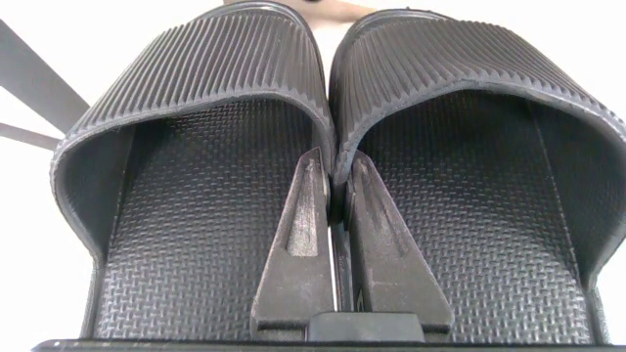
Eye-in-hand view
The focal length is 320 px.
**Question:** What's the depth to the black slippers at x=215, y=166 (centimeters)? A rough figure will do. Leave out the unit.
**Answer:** 13

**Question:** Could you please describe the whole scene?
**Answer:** Two dark slide-style slippers with ribbed straps and textured footbeds sit side by side against a very bright, pale background. A pair of dark gripper fingers reaches in from the bottom centre, close to where the slippers meet. Some dark, bar-like shapes are also visible at the left edge.

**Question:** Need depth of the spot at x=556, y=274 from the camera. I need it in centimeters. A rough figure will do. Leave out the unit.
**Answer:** 11

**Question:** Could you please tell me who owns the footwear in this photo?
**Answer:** I'm sorry, but I can't tell who owns it from the photo.

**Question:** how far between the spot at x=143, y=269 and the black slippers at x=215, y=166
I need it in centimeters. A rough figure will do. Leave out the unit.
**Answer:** 5

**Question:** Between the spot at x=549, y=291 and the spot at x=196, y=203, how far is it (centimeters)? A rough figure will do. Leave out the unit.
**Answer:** 13

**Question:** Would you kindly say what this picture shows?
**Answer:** It shows a close view of a pair of dark slippers with a gripper's fingers positioned at the middle between them.

